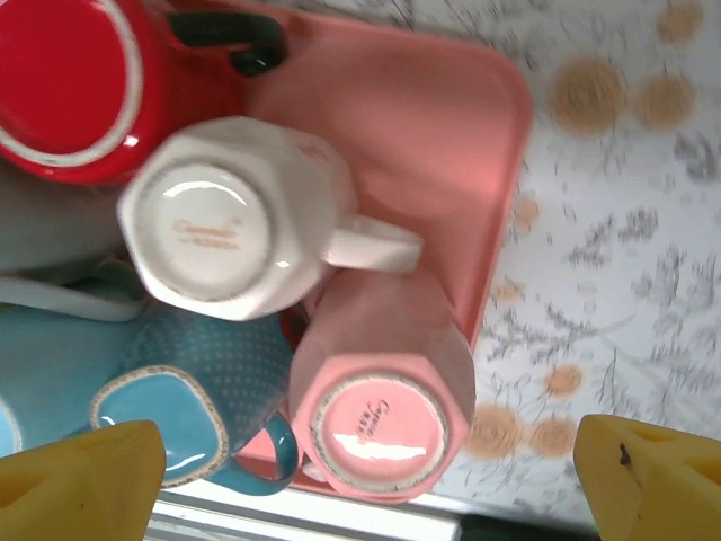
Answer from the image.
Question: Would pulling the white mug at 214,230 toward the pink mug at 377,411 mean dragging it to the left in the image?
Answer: no

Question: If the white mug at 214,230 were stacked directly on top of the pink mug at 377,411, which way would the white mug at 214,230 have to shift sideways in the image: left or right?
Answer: right

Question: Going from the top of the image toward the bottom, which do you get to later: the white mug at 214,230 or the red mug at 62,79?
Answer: the white mug

